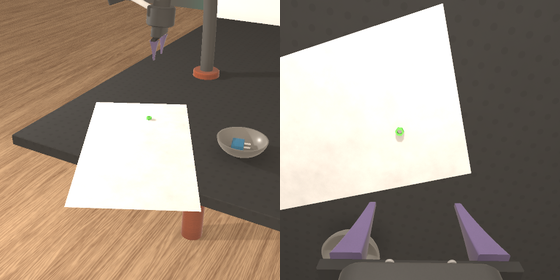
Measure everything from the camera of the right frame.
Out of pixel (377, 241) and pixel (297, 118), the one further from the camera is pixel (377, 241).
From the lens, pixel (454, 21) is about 25.9 centimeters away.
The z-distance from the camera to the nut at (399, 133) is 31.0 centimeters.
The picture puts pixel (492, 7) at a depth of 25.4 centimeters.
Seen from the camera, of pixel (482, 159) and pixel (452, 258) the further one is pixel (452, 258).
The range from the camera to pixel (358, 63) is 27.3 centimeters.
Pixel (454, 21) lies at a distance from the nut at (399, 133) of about 18.1 centimeters.
